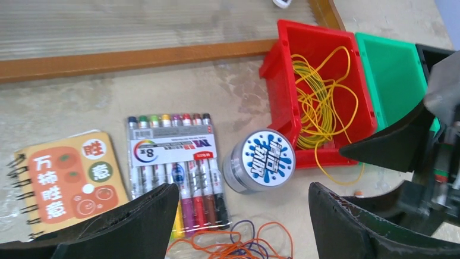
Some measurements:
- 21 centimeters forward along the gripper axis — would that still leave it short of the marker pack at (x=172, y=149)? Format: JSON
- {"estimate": false}
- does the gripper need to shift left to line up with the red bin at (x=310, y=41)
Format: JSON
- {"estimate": false}
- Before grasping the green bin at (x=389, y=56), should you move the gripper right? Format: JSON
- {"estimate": true}
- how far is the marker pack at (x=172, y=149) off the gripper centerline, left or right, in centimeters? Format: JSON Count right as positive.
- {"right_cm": -8.6}
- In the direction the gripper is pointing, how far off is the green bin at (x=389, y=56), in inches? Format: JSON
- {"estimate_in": 11.4}
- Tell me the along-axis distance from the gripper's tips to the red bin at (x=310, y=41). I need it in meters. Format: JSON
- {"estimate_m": 0.256}
